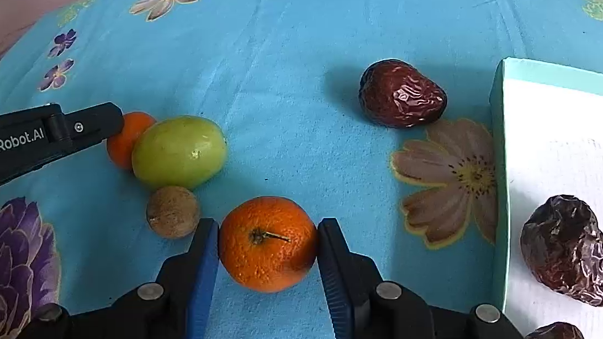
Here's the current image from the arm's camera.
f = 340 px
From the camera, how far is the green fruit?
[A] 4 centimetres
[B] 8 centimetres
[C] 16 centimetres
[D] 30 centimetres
C
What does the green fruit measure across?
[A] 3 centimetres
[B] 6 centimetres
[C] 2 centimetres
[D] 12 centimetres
A
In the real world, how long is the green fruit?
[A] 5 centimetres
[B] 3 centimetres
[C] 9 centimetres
A
